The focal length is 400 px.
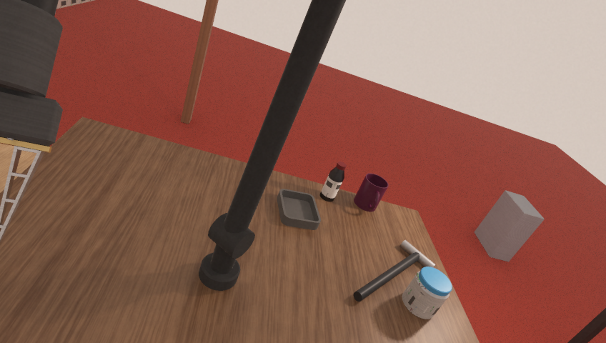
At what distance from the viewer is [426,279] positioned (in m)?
0.94

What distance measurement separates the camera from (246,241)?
792mm

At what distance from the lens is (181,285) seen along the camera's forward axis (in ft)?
2.66

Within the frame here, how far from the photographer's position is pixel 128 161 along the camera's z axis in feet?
3.56

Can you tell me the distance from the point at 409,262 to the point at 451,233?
5.996 ft

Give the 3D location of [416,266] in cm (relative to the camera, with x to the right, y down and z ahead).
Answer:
(33.0, 27.4, 114.4)

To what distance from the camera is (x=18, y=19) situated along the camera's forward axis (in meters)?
0.35

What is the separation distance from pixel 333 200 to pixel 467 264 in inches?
64.06

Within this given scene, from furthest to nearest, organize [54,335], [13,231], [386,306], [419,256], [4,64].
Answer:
[419,256] → [386,306] → [13,231] → [54,335] → [4,64]

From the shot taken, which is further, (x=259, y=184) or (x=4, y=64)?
(x=259, y=184)

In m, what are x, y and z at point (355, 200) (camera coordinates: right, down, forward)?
(0.175, 0.096, 1.315)

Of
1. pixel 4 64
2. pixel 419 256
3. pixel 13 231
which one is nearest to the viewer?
pixel 4 64

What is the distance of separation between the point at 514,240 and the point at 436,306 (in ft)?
6.50

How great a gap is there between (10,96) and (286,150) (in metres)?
2.60

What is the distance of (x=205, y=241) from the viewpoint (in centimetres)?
93.7

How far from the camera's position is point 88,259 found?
0.79 metres

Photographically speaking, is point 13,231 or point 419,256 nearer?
point 13,231

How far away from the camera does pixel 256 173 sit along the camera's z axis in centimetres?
71.5

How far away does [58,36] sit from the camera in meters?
0.39

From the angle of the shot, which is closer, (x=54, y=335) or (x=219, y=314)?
(x=54, y=335)

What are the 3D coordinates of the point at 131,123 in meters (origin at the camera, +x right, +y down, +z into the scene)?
(-1.092, -0.303, 2.523)

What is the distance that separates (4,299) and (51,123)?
18.57 inches

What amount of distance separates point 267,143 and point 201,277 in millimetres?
338
